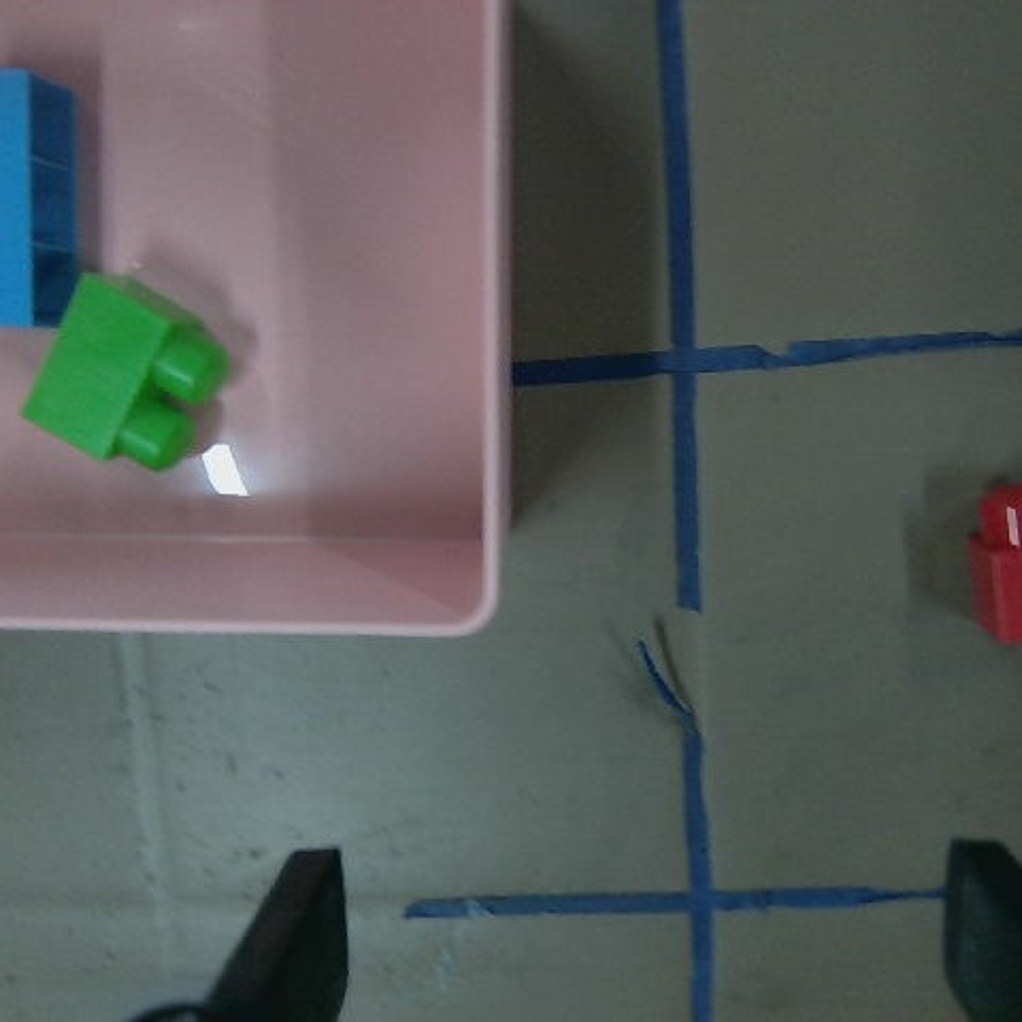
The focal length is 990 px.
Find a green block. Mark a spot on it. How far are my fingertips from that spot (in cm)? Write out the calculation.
Where the fingertips would meet: at (639, 867), depth: about 16.0 cm
Green block: at (128, 352), depth: about 37.9 cm
Ahead = object depth - fingertip depth = 37.9 - 16.0 = 21.9 cm
Right of the fingertips: about -17.9 cm
Down from the fingertips: about -11.8 cm
Distance = sqrt(ahead^2 + right^2 + down^2) = sqrt(21.9^2 + (-17.9)^2 + (-11.8)^2) = 30.6 cm
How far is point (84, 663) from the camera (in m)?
0.442
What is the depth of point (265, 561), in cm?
39.6
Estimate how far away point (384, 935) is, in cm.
45.5
